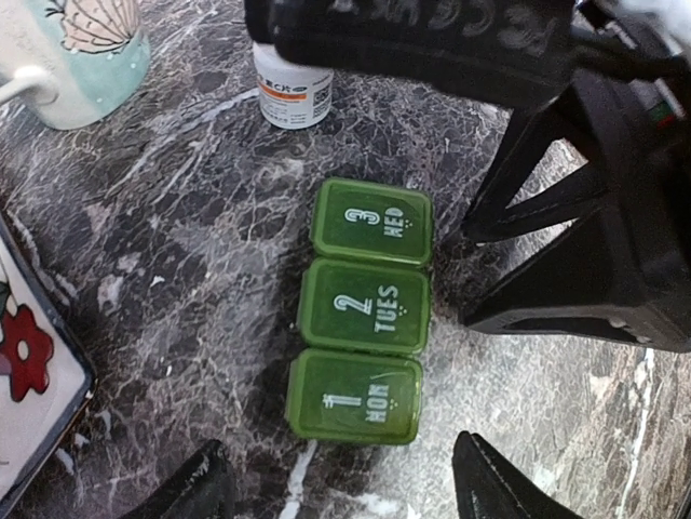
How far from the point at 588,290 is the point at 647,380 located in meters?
0.150

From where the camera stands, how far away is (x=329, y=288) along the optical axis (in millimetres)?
116

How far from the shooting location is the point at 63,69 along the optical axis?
11.1 centimetres

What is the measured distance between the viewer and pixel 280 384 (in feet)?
0.425

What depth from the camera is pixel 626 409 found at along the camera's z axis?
0.451 ft

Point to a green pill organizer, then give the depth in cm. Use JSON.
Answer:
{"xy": [362, 314], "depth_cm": 11.4}

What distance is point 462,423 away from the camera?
0.430 ft

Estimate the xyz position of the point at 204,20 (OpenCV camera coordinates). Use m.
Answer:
(-0.078, -0.141, 0.177)

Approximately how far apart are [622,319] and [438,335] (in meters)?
0.085

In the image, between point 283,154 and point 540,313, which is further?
point 283,154

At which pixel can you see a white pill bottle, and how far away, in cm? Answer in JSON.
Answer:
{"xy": [293, 91], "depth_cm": 13.3}

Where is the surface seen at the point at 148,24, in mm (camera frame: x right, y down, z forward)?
(-115, -144, 174)

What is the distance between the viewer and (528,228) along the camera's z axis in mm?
131

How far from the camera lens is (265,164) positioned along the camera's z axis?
0.502 ft

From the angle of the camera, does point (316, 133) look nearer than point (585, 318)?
No

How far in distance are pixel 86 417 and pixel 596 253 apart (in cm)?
17.5

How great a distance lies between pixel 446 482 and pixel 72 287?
17.3 centimetres

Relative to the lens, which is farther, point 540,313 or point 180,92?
point 180,92

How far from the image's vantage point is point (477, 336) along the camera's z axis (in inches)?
5.57
